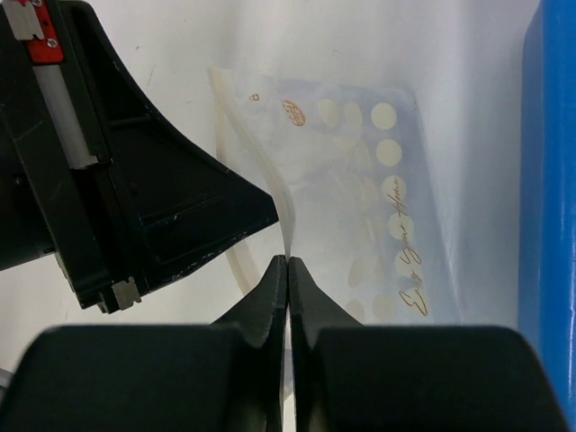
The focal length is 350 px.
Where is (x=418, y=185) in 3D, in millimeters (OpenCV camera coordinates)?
(92, -25, 255)

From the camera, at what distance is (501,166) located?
0.241 m

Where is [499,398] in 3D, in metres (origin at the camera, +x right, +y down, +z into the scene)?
(0.018, 0.015, 0.030)

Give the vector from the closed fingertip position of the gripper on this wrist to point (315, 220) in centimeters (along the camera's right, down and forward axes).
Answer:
(2.0, -1.9, 12.3)

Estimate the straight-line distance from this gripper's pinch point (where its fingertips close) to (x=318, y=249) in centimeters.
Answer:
12.4

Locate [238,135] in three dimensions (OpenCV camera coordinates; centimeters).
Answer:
(-4.4, -7.0, 29.1)

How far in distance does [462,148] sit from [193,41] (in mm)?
237

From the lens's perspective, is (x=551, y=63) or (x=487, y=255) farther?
(x=487, y=255)

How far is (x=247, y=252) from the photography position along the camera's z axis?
0.955 feet

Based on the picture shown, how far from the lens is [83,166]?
0.107 metres

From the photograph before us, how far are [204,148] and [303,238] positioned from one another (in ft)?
0.377

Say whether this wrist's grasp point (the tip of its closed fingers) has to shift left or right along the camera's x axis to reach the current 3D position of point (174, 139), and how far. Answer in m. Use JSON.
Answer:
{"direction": "left", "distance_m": 0.045}

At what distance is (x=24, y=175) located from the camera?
102mm

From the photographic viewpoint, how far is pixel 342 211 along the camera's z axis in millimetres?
266

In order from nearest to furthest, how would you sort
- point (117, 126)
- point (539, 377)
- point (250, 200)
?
1. point (539, 377)
2. point (117, 126)
3. point (250, 200)

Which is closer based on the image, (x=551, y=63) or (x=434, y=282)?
(x=551, y=63)

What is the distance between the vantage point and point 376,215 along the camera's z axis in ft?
0.852

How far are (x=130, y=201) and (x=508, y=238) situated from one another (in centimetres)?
23.7

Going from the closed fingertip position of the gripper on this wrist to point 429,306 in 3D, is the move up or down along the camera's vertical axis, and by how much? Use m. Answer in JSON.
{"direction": "down", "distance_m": 0.043}

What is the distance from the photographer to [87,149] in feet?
0.350

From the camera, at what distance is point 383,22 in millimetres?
261

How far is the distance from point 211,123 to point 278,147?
0.212 ft

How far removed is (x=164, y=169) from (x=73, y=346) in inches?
4.62

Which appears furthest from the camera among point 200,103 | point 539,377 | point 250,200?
point 200,103

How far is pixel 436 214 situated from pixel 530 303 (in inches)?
3.13

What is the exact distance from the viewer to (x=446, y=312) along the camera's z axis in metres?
0.251

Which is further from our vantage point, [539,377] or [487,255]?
[487,255]
